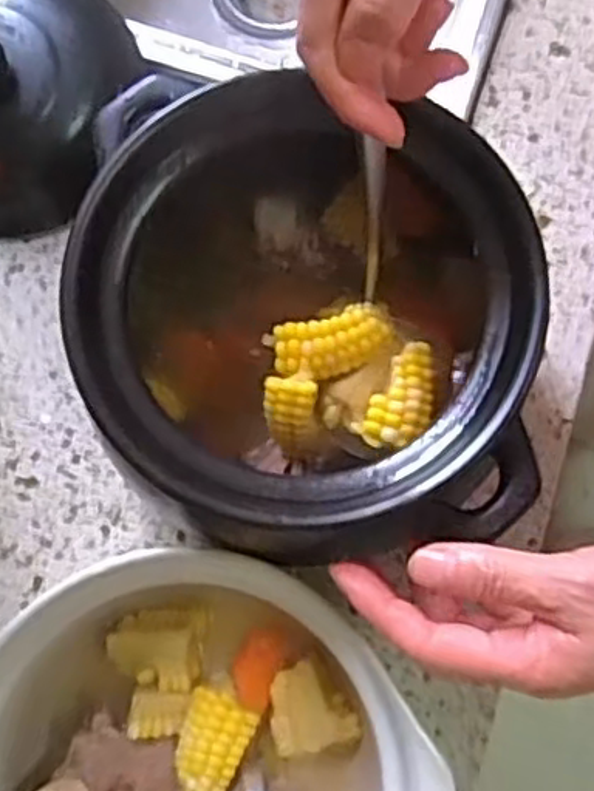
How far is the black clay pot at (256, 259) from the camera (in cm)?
45.7
